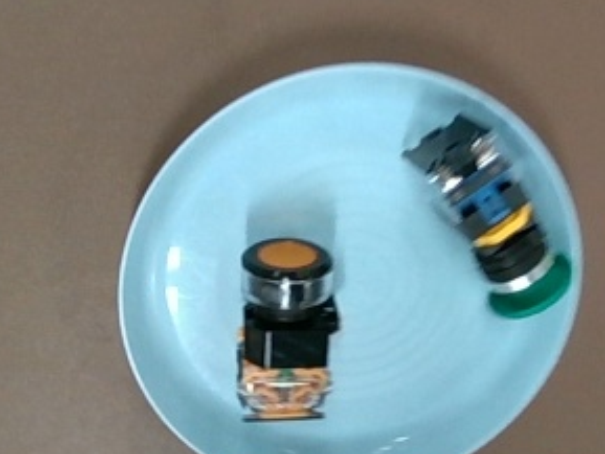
Which is at a greater distance from the camera, pixel (455, 448) or pixel (423, 80)?
1: pixel (455, 448)
2: pixel (423, 80)
-> 1
Given 0.2 m, is pixel (484, 369) nearer the camera than that?
1: Yes
2: No
-> 2
How far away does pixel (599, 109) sit from the point where this was shot?
1: 0.17 m
2: 0.32 m
-> 2
How far off is pixel (541, 360) from pixel (423, 80)?
1: 0.20 m
2: 0.13 m
-> 2
